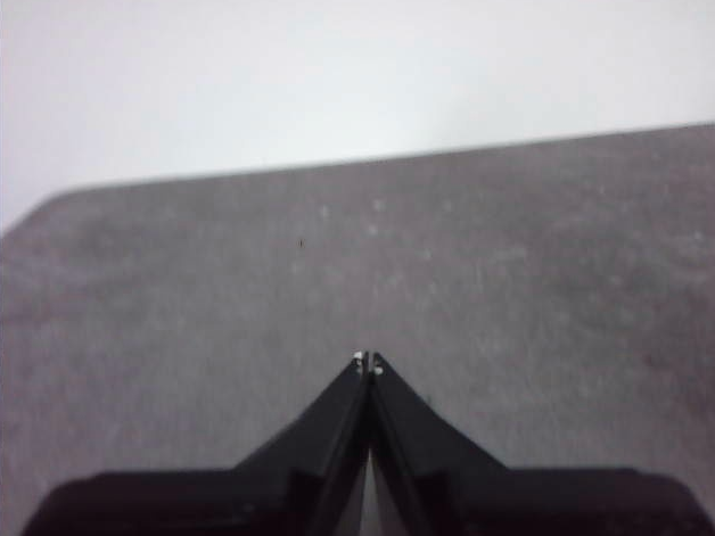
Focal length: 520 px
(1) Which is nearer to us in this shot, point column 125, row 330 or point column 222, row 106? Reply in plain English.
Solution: The nearer to the camera, of point column 125, row 330 and point column 222, row 106, is point column 125, row 330.
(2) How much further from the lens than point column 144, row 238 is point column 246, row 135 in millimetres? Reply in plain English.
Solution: From the viewpoint, point column 246, row 135 is farther than point column 144, row 238 by approximately 168 mm.
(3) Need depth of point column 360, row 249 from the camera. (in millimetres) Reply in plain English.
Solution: Along the camera's viewing axis, point column 360, row 249 is 504 mm out.
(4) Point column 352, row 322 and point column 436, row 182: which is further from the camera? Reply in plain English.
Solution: In terms of distance to the camera, between point column 352, row 322 and point column 436, row 182 the larger belongs to point column 436, row 182.
